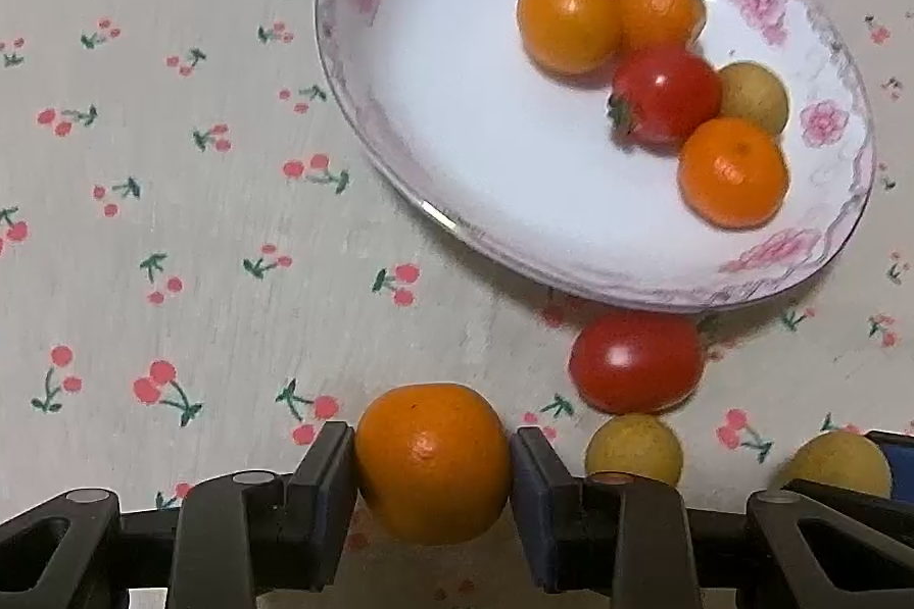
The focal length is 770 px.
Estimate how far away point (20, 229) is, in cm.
19.6
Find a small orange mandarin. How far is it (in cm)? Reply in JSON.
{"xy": [433, 461], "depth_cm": 14.1}
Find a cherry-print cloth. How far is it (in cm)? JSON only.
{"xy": [12, 194], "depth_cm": 20.0}
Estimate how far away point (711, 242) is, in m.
0.22
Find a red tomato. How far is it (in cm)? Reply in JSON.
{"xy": [635, 362], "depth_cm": 18.8}
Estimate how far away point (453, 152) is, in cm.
22.3
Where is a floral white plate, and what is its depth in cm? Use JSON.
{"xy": [441, 153], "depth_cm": 22.0}
